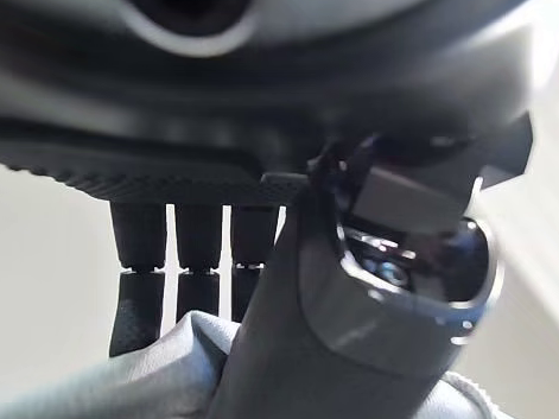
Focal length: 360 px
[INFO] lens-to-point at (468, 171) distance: 0.07 m
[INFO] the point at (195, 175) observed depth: 0.07 m
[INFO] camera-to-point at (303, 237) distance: 0.07 m
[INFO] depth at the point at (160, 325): 0.13 m
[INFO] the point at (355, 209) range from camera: 0.07 m
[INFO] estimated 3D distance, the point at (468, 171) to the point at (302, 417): 0.06 m
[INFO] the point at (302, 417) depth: 0.08 m
